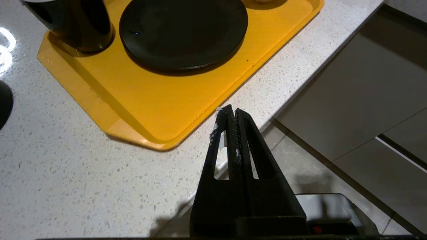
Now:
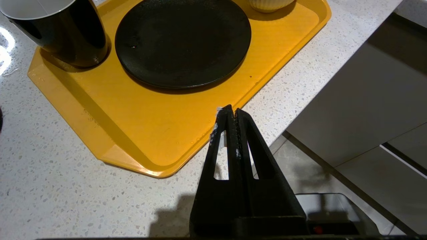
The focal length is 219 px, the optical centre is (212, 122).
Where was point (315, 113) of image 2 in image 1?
[312, 107]
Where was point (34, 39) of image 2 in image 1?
[46, 23]
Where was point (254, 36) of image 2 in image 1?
[250, 23]
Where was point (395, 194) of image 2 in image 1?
[391, 186]
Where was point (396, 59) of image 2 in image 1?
[388, 50]
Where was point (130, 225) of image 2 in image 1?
[134, 193]
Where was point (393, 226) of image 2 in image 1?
[389, 220]
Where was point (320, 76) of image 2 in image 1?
[313, 60]
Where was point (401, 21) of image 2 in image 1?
[392, 13]
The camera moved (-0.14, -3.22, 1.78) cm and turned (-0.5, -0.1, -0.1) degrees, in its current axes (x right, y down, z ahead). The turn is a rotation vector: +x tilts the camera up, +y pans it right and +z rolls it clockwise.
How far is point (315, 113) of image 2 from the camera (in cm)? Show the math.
Match in image 1: (312, 107)
Lens distortion: small
Corrected for the turn = (312, 107) rotated by (0.5, 0.1, 0.1) degrees = (313, 105)
Parallax in y = 105 - 113 = -8 px, too small to triangulate
Depth ~ 86.1 cm
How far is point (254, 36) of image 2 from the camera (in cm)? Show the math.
Match in image 1: (250, 23)
Lens distortion: small
Corrected for the turn = (250, 23) rotated by (0.5, 0.1, 0.1) degrees = (251, 21)
Parallax in y = 21 - 36 = -15 px
Pixels from centre = 21 - 122 = -101 px
Depth = (focal length * move down - pixels from centre * move ahead) / parallax = (219 * (-3.22) - (-101) * 1.78) / (-15) = (-705.18 - (-179.78)) / (-15) = -525.4 / (-15) = 35.0 cm
